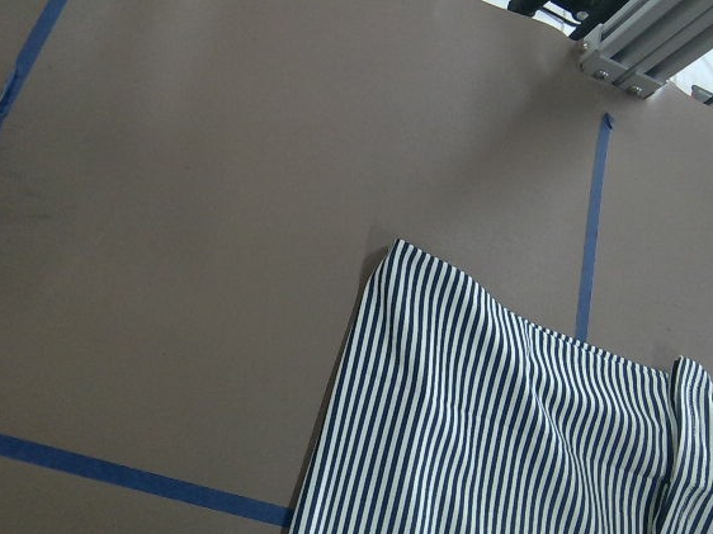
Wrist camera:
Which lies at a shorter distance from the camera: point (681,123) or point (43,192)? Point (43,192)
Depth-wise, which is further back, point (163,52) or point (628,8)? Point (628,8)
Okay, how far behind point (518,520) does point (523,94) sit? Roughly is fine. Approximately 0.09 m
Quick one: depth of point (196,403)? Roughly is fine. Approximately 0.33 m
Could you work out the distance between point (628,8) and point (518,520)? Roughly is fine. Approximately 0.37 m
